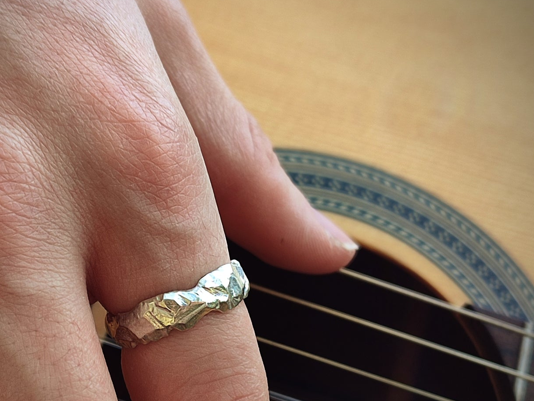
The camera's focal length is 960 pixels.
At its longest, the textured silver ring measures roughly 1 inch.
